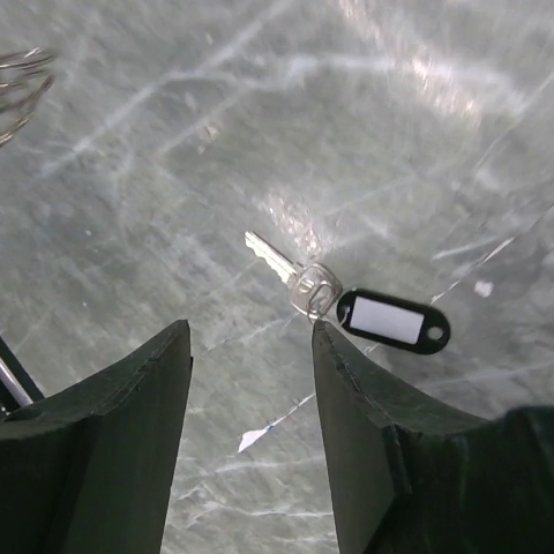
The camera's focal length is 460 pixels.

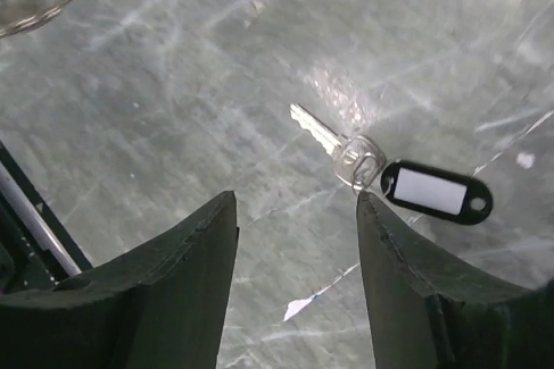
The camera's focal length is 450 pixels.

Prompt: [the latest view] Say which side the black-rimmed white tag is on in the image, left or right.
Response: right

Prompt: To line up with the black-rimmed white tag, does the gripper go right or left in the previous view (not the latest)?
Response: right

